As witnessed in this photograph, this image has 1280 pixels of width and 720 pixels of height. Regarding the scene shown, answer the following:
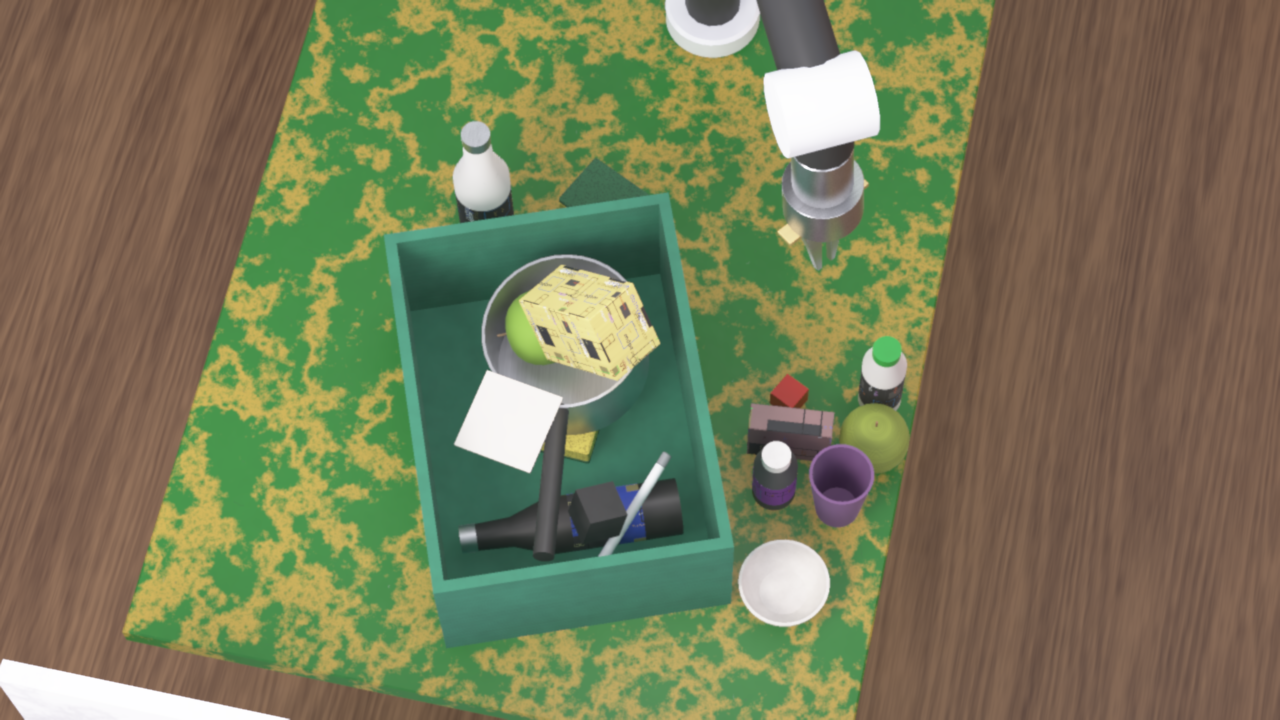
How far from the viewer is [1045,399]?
3.998m

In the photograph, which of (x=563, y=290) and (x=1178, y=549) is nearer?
(x=563, y=290)

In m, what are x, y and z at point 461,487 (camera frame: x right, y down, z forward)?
(-0.190, 0.135, 3.010)

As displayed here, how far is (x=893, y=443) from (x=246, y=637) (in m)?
0.704

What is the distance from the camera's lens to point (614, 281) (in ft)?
9.436

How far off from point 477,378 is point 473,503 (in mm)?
145

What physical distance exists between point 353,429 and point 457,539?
17.2 centimetres

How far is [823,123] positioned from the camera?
8.656ft

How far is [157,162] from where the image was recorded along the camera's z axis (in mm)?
4171

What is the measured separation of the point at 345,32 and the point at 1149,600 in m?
1.400

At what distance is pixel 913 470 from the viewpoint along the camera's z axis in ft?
12.980

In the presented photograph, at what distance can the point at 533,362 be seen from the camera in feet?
9.793

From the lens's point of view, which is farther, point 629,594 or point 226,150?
point 226,150

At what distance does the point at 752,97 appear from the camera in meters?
3.203

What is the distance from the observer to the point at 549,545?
2.831 m

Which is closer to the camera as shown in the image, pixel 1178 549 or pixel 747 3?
pixel 747 3

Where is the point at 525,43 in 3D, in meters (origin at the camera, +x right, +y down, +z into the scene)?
(-0.131, -0.361, 3.235)
